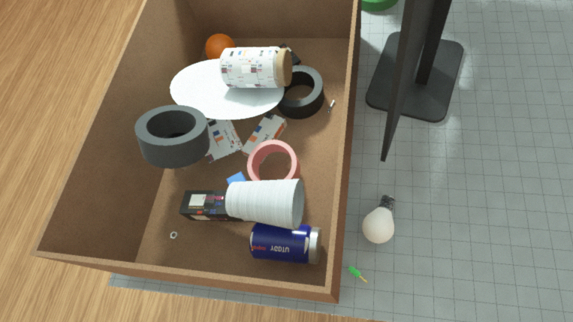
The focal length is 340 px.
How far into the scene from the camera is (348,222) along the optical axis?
634 mm

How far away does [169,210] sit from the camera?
2.326ft

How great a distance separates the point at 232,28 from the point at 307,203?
484 millimetres

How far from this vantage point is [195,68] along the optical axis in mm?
749

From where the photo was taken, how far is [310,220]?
2.122 ft

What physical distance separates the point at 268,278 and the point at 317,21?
0.570 metres

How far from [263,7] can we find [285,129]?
0.286 metres

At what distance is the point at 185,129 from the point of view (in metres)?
0.617

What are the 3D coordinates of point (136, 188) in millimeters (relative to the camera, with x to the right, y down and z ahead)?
(-283, 51, 666)

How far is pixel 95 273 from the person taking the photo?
1381 millimetres

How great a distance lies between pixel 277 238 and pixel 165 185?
0.299m

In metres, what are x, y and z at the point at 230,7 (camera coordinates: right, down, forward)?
(-0.128, -0.351, 0.799)

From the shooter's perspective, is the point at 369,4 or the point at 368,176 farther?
the point at 369,4

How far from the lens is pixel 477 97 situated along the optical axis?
27.43 inches

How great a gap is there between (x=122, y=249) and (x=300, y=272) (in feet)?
1.068

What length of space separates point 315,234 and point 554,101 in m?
0.554

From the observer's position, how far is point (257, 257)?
1.944ft

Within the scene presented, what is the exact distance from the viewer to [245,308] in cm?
122.1

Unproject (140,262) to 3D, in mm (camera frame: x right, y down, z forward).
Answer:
(-278, 194, 673)
